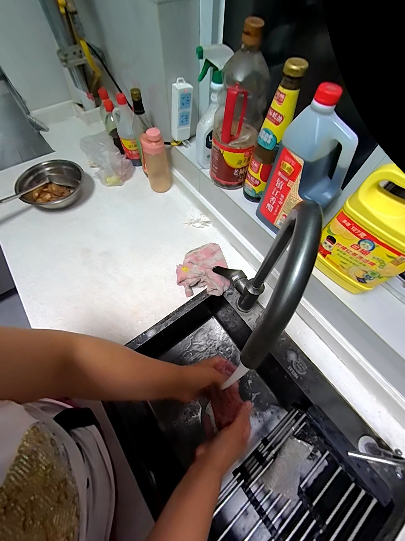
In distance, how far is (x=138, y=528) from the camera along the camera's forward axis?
35.8 centimetres

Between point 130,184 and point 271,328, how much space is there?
804 millimetres

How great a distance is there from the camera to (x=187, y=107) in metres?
0.61

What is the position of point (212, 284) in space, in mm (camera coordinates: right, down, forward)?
(27, 39, 568)

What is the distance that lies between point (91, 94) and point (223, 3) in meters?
0.96

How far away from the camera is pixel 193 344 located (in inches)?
27.99

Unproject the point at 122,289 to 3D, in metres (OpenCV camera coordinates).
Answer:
(-0.222, 0.054, 0.569)

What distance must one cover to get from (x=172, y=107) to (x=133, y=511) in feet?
3.12

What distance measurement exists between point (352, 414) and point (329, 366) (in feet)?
0.34

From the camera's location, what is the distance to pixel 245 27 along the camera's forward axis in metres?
0.36

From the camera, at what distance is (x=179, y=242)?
2.158 ft

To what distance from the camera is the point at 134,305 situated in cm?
55.1

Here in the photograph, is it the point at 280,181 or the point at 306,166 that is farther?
the point at 280,181

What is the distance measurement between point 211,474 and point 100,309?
42.2 centimetres

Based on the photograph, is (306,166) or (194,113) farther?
(194,113)

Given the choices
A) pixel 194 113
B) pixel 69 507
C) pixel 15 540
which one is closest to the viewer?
pixel 15 540

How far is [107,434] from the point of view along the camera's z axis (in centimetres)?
42.1

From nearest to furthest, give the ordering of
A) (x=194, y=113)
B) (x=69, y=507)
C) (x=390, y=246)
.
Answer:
(x=69, y=507)
(x=390, y=246)
(x=194, y=113)

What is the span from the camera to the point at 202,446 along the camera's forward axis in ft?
1.20

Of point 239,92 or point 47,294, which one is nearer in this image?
point 239,92

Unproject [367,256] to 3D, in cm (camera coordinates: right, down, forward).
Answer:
(28.9, -2.5, 35.9)

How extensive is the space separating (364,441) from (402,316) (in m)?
0.28

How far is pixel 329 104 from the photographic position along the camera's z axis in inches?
12.83
